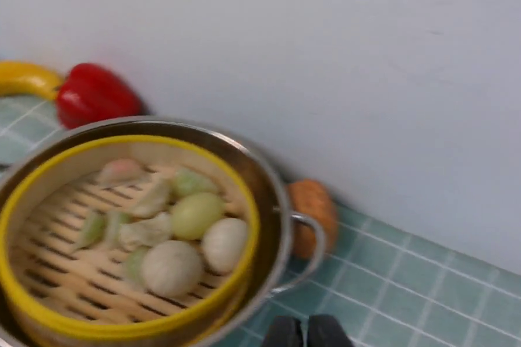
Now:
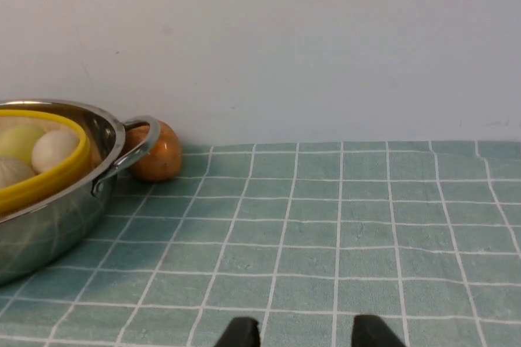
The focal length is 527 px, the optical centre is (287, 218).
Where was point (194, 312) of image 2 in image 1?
out of view
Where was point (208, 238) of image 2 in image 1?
out of view
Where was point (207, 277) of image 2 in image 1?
out of view
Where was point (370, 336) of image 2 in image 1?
on the gripper
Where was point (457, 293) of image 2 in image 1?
out of view
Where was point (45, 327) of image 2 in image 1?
out of view
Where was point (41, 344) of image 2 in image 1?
out of view
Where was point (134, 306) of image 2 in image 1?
out of view
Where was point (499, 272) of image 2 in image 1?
out of view
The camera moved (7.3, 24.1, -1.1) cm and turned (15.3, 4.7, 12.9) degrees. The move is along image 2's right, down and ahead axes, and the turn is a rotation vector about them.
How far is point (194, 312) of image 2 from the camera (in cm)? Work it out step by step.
Same point in image 1: out of view, so can't triangulate
Depth ≈ 37.1 cm
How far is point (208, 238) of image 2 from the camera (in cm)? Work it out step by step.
Same point in image 1: out of view, so can't triangulate
Depth ≈ 45.2 cm
